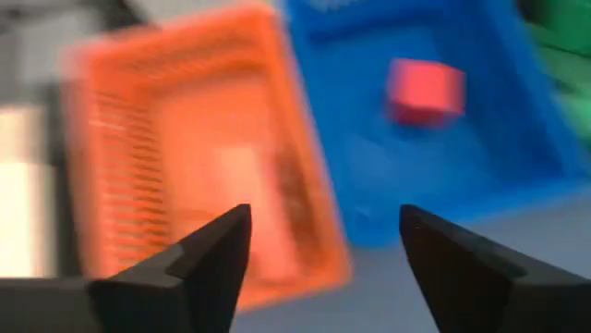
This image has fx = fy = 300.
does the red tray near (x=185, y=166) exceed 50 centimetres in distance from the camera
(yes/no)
no

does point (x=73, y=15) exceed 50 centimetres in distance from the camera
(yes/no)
no

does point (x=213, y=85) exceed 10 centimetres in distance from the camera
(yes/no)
yes

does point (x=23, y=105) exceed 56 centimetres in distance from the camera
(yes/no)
no

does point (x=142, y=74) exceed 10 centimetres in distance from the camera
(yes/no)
yes

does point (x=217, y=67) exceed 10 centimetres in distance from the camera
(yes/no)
yes

